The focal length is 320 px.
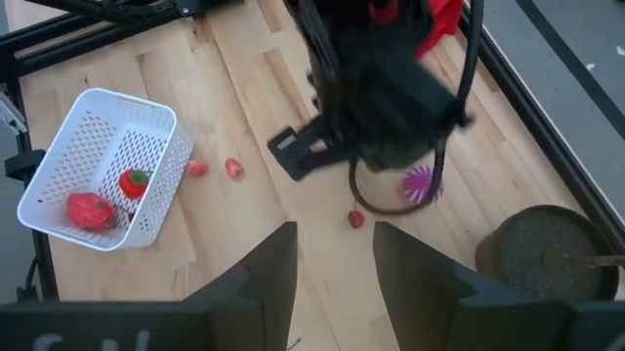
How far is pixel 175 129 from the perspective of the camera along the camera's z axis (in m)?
0.406

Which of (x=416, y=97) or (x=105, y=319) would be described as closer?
(x=105, y=319)

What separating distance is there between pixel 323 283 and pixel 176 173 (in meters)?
0.256

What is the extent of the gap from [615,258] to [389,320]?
243 millimetres

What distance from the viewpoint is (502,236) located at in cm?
35.0

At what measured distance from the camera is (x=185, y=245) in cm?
45.0

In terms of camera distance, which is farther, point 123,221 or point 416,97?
point 123,221

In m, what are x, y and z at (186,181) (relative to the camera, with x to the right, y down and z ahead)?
(-0.185, 0.006, 0.476)

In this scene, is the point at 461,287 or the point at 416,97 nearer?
the point at 461,287

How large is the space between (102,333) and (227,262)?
0.428 m

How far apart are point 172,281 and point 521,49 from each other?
1.739 metres

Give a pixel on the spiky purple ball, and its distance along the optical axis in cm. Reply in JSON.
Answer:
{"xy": [420, 180], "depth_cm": 42.2}

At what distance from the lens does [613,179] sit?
1286 millimetres

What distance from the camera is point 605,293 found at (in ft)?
1.071

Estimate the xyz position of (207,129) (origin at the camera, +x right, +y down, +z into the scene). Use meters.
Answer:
(-0.160, -0.076, 0.499)

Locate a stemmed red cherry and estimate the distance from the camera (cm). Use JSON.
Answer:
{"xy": [356, 219], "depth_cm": 44.1}

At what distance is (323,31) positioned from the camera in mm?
190

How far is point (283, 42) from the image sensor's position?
537 mm

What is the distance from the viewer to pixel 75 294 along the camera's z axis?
0.436 meters

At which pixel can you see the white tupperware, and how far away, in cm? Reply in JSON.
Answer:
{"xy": [111, 111], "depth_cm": 46.3}
